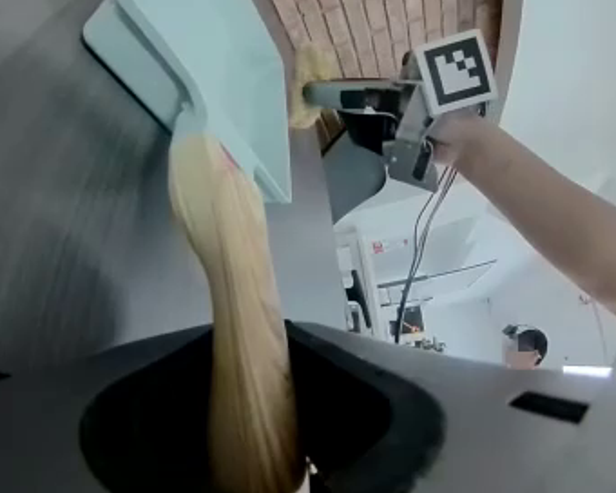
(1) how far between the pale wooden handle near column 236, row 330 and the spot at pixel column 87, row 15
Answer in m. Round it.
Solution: My estimate is 0.14 m.
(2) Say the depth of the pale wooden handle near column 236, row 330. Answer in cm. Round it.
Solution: It's about 8 cm away.
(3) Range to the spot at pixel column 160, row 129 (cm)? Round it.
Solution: The camera is 11 cm from the spot at pixel column 160, row 129.
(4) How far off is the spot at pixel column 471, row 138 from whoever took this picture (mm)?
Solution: Somewhere near 247 mm.
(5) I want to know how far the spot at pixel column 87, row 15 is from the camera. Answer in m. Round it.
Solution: The camera is 0.06 m from the spot at pixel column 87, row 15.
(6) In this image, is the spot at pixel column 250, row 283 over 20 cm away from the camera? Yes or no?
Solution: no
